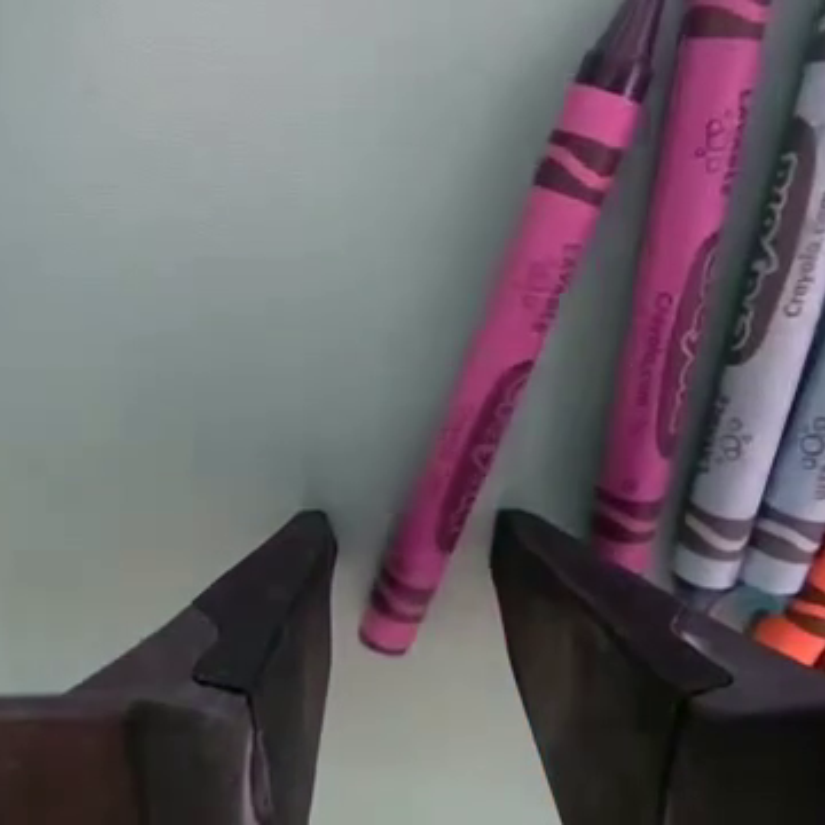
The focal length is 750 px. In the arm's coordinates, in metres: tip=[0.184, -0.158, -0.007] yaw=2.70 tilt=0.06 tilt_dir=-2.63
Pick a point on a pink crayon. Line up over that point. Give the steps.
Pink crayon: at (496, 425)
Spot straight below the gripper: (414, 549)
Offset right in the picture ≈ 0.009 m
Offset up in the picture ≈ 0.023 m
Picture right, in the arm's axes = (cos(yaw), sin(yaw)) = (cos(2.70), sin(2.70)) = (-0.904, 0.427)
Picture up, in the arm's axes = (-sin(yaw), cos(yaw)) = (-0.427, -0.904)
Move = offset right × picture right + offset up × picture up = 0.009 × (-0.904, 0.427) + 0.023 × (-0.427, -0.904) = (-0.018, -0.017) m
Goal = tip + move = (0.184, -0.158) + (-0.018, -0.017) = (0.166, -0.175) m
Length of the move = √((-0.018)² + (-0.017)²) = 0.025 m
Lined up already (within 0.02 m)? 0.025 ≥ 0.02, so no
